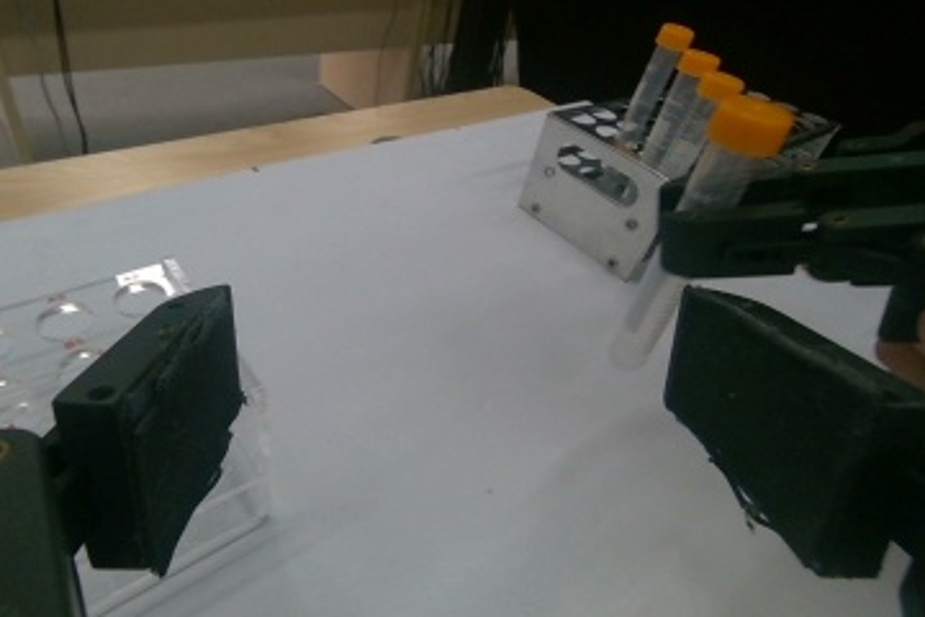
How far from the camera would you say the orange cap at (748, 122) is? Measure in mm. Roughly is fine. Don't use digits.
One hundred sixty-two millimetres.
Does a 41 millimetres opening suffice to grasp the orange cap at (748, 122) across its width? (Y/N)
Y.
